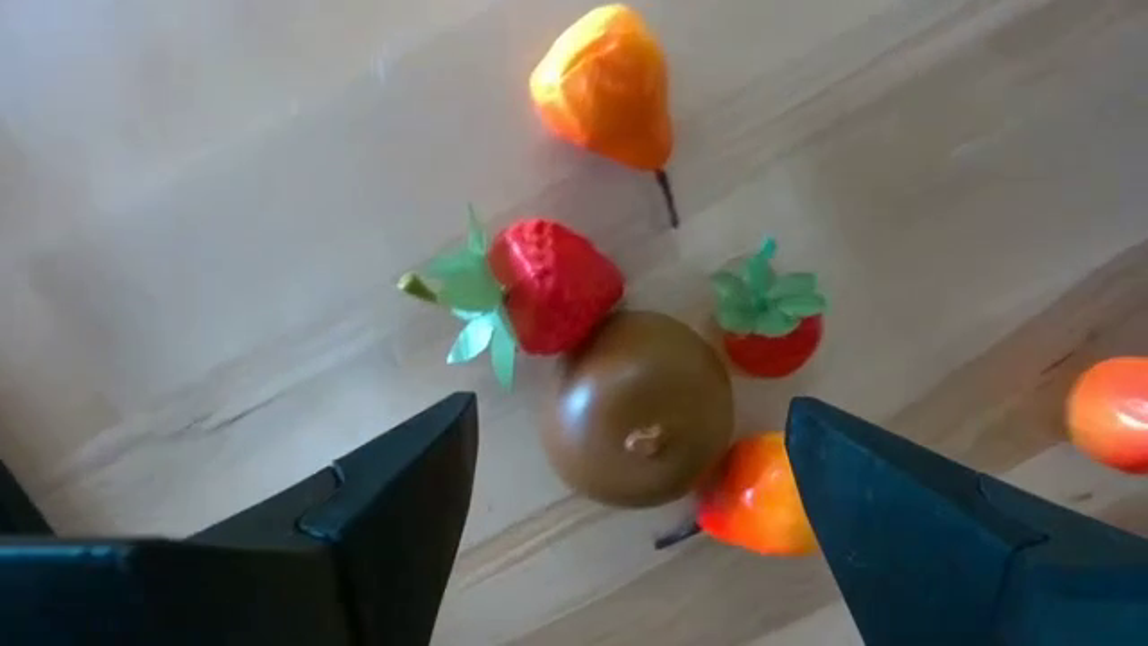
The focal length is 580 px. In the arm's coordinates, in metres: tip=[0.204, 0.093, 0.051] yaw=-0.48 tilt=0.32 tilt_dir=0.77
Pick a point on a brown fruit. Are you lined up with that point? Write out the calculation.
Brown fruit: pixel (639, 427)
Spot straight below the gripper: (613, 409)
Offset right in the image ≈ 0.005 m
Offset up in the image ≈ -0.004 m
Image right, in the arm's axes = (cos(yaw), sin(yaw)) = (cos(-0.48), sin(-0.48)) = (0.887, -0.462)
Image up, in the arm's axes = (-sin(yaw), cos(yaw)) = (0.462, 0.887)
Move = offset right * image right + offset up * image up = 0.005 * (0.887, -0.462) + (-0.004) * (0.462, 0.887) = (0.003, -0.006) m
Goal = tip + move = (0.204, 0.093) + (0.003, -0.006) = (0.207, 0.087) m
Length of the move = sqrt(0.003^2 + (-0.006)^2) = 0.007 m
Lined up (within 0.02 m)? 0.007 < 0.02, so yes
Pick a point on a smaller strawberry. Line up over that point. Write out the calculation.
Smaller strawberry: pixel (772, 305)
Spot straight below the gripper: (613, 409)
Offset right in the image ≈ 0.041 m
Offset up in the image ≈ 0.023 m
Image right, in the arm's axes = (cos(yaw), sin(yaw)) = (cos(-0.48), sin(-0.48)) = (0.887, -0.462)
Image up, in the arm's axes = (-sin(yaw), cos(yaw)) = (0.462, 0.887)
Move = offset right * image right + offset up * image up = 0.041 * (0.887, -0.462) + 0.023 * (0.462, 0.887) = (0.047, 0.001) m
Goal = tip + move = (0.204, 0.093) + (0.047, 0.001) = (0.251, 0.094) m
Length of the move = sqrt(0.047^2 + 0.001^2) = 0.047 m
Lined up before moving (within 0.02 m)? 0.047 >= 0.02, so no
